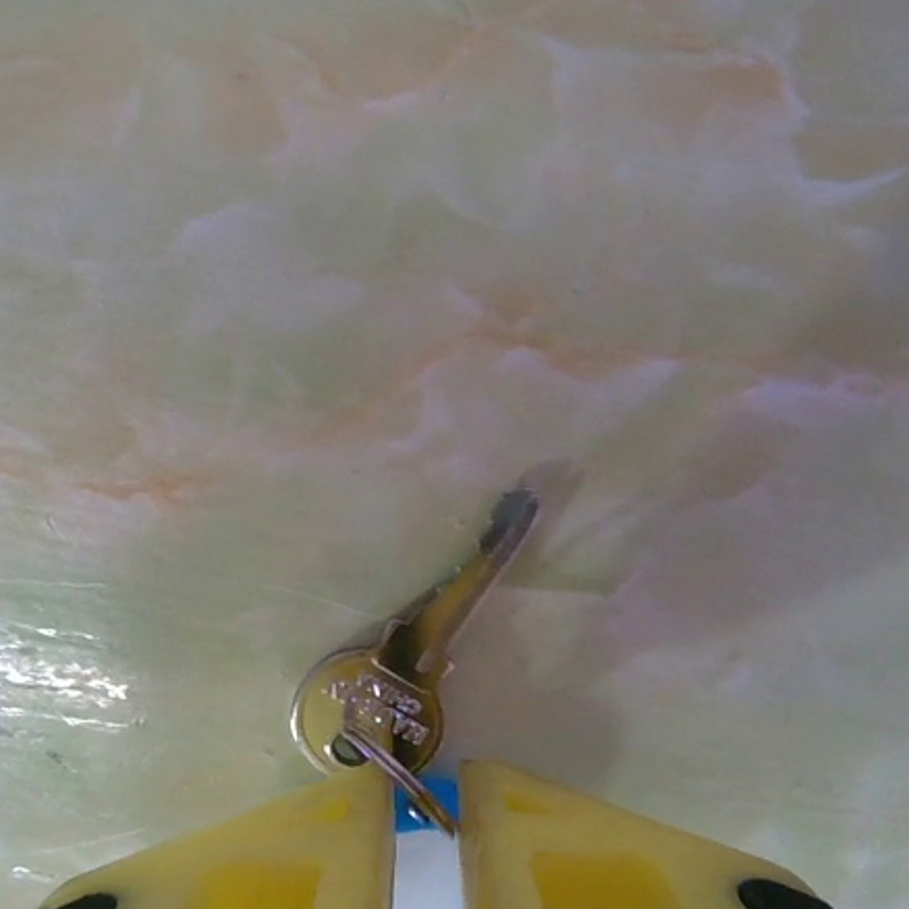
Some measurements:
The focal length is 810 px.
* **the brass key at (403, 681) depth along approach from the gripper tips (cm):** 1.0
